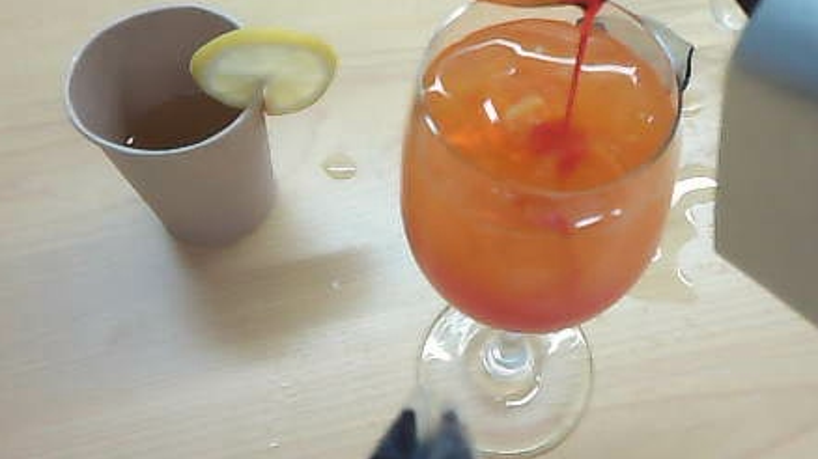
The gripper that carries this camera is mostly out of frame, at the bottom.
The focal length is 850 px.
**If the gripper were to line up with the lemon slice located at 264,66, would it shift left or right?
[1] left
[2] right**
[1]

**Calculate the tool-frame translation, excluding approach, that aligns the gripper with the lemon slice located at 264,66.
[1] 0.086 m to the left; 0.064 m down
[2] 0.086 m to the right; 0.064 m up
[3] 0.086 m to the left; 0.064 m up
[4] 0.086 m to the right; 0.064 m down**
[1]

